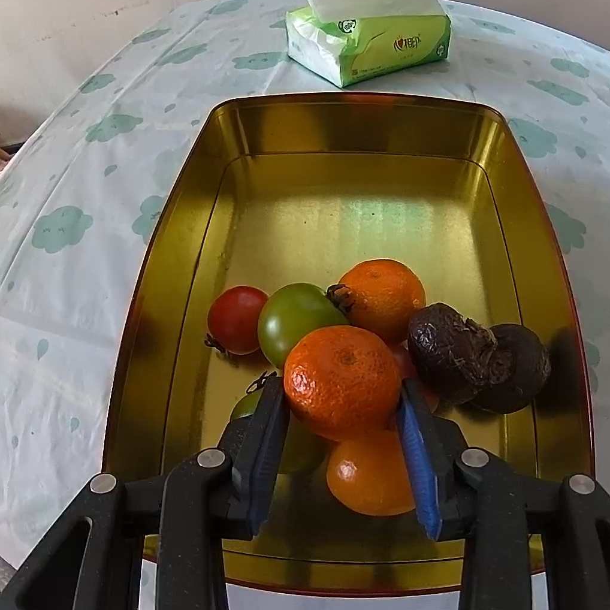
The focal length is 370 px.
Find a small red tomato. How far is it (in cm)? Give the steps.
Position in the image: (232, 315)
Endpoints: (229, 352), (241, 286)
Size in the image = sqrt((241 - 229)^2 + (352 - 286)^2) = 67 px
Actual size: about 2.9 cm
Distance from the camera = focal length * actual size / size in the image = 370 * 2.9 / 67 = 16.0 cm
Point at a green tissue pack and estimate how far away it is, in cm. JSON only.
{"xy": [373, 26], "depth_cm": 24.6}
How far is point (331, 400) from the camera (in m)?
0.101
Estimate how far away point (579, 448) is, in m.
0.108
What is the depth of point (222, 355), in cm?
17.2
